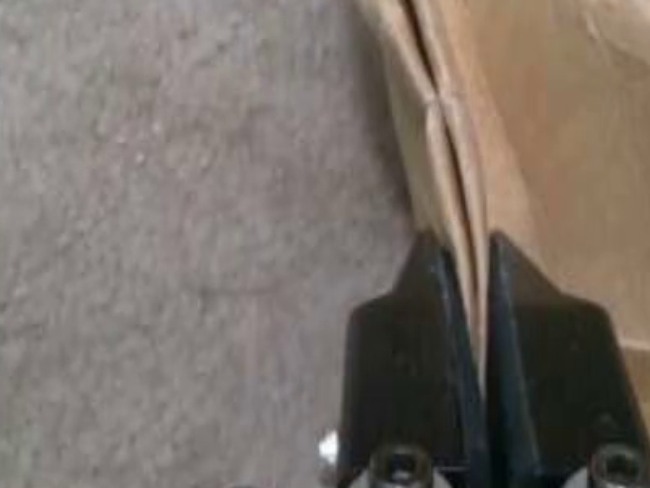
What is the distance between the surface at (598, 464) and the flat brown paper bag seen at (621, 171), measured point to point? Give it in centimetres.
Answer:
7.4 centimetres
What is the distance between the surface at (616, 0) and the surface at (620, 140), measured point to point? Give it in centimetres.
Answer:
2.1 centimetres
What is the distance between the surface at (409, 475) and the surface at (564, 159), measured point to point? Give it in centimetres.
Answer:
8.3 centimetres
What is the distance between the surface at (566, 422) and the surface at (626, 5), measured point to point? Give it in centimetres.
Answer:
7.9 centimetres
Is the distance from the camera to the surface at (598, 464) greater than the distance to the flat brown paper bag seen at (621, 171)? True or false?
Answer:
False
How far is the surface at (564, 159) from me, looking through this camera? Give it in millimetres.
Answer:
158 millimetres
